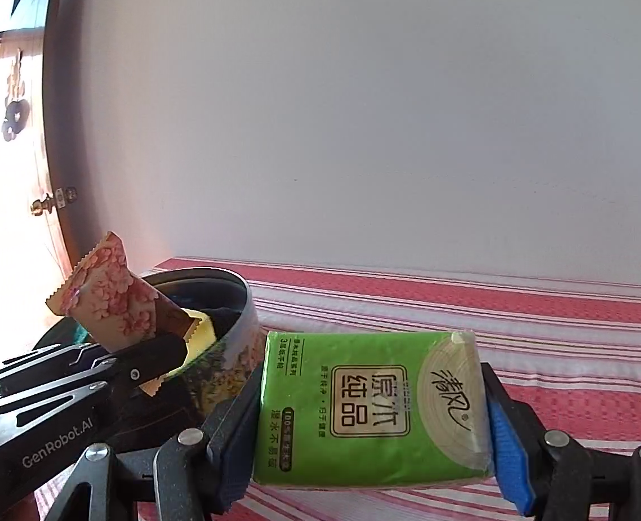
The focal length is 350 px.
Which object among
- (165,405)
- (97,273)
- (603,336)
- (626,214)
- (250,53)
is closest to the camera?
(97,273)

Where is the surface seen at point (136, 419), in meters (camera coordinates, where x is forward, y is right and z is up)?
(0.176, -0.117, -0.094)

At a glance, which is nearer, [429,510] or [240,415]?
[240,415]

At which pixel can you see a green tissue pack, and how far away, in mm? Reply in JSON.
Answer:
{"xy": [373, 410], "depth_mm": 77}

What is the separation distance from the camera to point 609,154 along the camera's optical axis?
0.276m

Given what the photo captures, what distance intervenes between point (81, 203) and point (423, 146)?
3.040 ft

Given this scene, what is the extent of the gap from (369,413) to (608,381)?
9.35 inches

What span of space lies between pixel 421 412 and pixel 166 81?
68.7 centimetres

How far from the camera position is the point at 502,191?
36.0 centimetres

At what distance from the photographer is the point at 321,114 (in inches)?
17.16

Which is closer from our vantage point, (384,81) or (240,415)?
(240,415)

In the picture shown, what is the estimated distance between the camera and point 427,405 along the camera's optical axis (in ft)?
0.249

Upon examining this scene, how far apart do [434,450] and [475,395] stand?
18 millimetres

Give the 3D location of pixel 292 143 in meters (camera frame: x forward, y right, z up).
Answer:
(0.474, -0.042, 0.165)

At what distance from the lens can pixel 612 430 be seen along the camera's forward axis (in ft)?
0.477

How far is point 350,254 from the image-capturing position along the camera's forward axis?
1.624 ft

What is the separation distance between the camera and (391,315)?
34.8cm

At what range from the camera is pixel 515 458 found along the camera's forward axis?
0.058 meters
